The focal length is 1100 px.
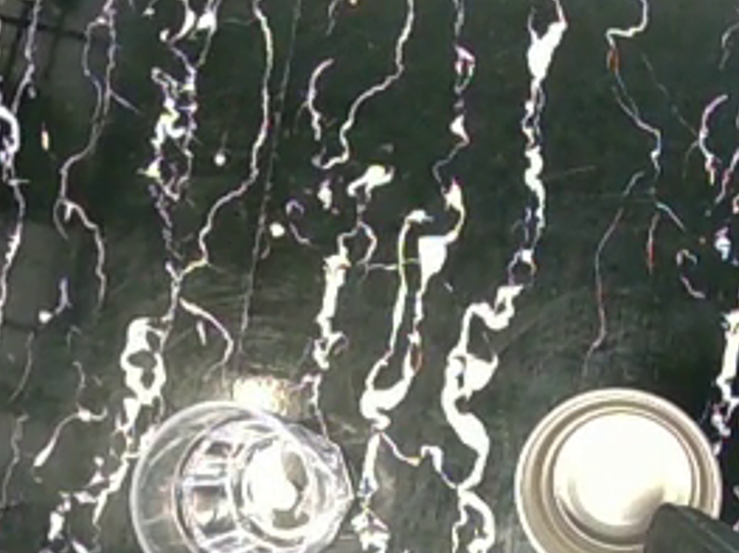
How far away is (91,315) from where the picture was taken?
579 mm

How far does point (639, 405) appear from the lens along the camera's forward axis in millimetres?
457

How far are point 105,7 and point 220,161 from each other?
0.111 m

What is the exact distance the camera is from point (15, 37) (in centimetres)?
61.3

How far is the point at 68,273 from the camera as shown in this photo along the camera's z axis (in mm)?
585

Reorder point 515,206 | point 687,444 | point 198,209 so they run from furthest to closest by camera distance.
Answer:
point 198,209 > point 515,206 > point 687,444

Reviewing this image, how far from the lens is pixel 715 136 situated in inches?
20.19

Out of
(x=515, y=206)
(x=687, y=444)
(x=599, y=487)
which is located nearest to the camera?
(x=687, y=444)

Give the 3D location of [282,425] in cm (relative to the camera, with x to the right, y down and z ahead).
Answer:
(-4.3, 7.4, 54.1)

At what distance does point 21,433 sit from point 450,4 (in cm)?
31.4

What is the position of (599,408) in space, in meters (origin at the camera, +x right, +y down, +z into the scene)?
(0.099, 0.057, 0.470)

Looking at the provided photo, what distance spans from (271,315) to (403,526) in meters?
0.124

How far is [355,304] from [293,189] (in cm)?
6.7

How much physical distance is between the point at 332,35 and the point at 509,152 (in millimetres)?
110

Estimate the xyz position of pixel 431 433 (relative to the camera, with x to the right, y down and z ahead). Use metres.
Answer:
(0.030, 0.076, 0.525)

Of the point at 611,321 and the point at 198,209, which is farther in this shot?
the point at 198,209

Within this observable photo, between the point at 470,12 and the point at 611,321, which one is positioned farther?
the point at 470,12

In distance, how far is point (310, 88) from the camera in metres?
0.566

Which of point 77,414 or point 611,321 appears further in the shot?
point 77,414

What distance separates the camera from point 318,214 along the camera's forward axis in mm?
555

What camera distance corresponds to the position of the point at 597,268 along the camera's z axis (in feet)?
1.698

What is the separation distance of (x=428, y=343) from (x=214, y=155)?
0.149m

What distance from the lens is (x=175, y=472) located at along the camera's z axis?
1.812ft
